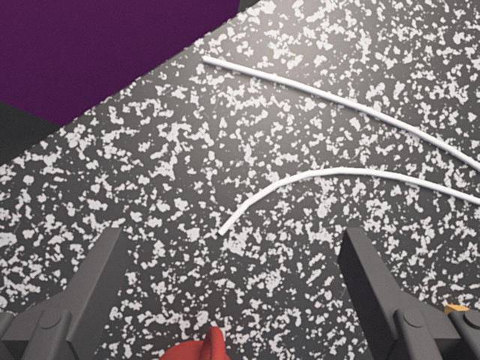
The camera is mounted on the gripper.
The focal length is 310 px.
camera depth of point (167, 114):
27.9 centimeters
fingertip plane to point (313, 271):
12.0 centimeters
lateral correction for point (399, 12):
right
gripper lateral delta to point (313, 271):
7.3 centimeters right
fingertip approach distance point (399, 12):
26.5 centimeters
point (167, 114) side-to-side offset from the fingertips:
6.0 centimeters left
